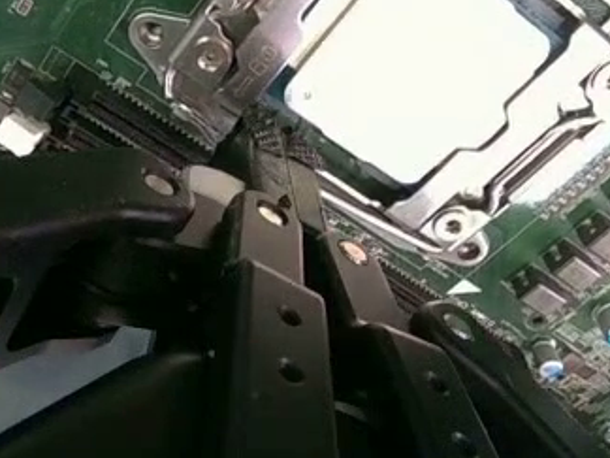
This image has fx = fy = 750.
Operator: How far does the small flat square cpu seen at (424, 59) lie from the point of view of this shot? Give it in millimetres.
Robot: 153 mm
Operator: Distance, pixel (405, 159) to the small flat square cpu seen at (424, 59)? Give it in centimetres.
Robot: 2.4 cm
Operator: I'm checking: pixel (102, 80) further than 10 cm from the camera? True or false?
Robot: true
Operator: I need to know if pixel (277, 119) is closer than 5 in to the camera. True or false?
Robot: false
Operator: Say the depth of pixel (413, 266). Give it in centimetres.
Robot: 19.4 cm
